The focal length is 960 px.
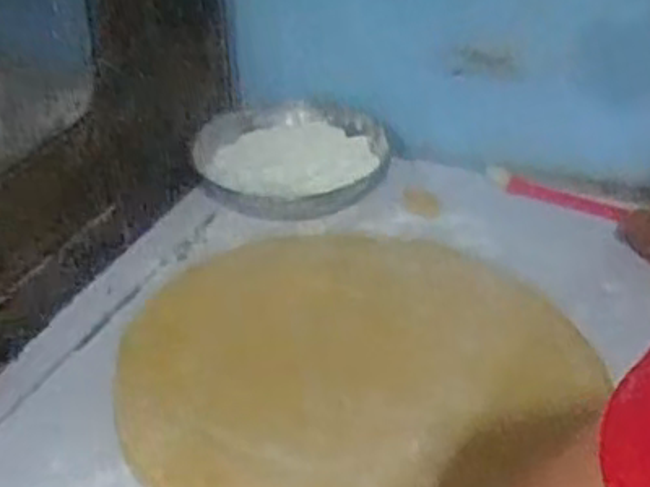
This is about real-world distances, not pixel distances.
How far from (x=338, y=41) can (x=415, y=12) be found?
10.0cm

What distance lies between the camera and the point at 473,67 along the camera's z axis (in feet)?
4.174

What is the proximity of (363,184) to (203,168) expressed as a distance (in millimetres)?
237

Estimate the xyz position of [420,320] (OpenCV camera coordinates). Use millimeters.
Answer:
(97, 79, 977)

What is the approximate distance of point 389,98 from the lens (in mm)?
1330

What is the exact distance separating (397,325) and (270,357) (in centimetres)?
14.1

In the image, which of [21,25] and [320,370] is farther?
[21,25]

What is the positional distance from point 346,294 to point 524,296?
0.212 m

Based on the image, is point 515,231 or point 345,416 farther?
point 515,231

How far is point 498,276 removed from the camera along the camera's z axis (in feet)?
3.602

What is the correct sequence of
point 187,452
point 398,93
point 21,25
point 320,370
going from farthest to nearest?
point 398,93 → point 21,25 → point 320,370 → point 187,452

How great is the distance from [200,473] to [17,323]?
0.344 metres

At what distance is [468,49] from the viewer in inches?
49.67

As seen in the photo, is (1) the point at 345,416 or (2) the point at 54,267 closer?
(1) the point at 345,416

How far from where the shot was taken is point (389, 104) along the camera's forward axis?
133.5 centimetres

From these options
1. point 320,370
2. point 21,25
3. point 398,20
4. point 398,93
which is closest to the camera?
point 320,370

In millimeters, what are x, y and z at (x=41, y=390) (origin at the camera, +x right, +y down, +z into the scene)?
(-278, 144, 944)

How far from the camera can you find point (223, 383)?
2.831ft

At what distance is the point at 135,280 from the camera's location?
1132 millimetres

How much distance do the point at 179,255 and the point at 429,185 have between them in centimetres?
33.6

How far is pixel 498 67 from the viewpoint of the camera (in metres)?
1.267

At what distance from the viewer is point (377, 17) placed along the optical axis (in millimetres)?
1175

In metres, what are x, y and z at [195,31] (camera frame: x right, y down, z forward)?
(-0.152, -0.250, 1.150)
